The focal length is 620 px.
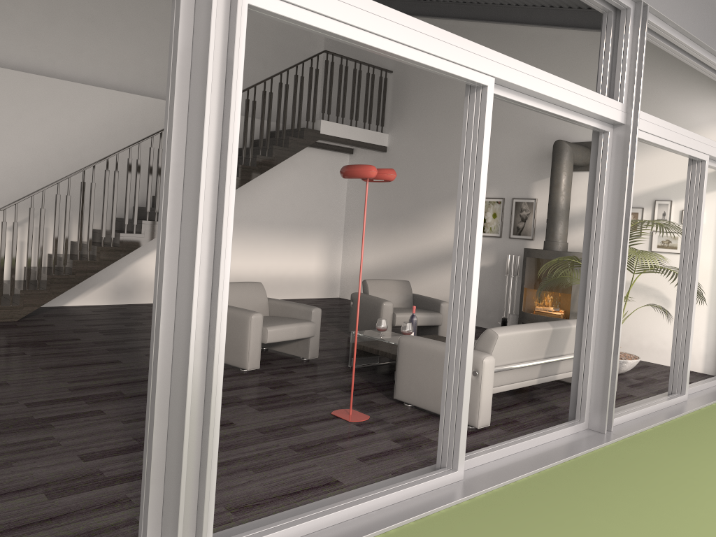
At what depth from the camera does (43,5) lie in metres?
8.83

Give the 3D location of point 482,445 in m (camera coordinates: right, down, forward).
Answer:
(0.82, 1.31, 4.05)

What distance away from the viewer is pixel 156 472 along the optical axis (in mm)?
2276

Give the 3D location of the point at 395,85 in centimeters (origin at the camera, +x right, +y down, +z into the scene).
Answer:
(65, -275, 1071)

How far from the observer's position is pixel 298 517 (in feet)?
8.92

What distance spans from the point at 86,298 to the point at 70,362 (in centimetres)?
340

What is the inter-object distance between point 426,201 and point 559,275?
136 inches

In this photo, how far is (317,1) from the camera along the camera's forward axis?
250 centimetres

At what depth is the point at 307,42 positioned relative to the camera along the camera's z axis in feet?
39.2

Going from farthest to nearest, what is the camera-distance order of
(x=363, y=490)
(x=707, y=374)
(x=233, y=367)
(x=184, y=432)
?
(x=707, y=374), (x=233, y=367), (x=363, y=490), (x=184, y=432)

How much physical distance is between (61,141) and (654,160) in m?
7.52

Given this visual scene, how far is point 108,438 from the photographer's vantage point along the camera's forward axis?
12.1 feet

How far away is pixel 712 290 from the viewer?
22.7 feet

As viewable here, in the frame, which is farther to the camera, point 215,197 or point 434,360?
point 434,360

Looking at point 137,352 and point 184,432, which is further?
point 137,352

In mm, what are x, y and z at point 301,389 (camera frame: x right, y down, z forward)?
(-468, 1187, 5084)

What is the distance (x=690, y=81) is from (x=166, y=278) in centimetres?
698

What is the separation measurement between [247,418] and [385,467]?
1149 mm

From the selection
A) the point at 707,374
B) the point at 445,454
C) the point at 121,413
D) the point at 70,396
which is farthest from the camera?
the point at 707,374

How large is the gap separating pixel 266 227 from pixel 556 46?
17.3 ft

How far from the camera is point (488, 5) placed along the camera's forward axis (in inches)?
365

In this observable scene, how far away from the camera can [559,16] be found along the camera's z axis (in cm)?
842

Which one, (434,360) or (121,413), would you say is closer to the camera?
(121,413)
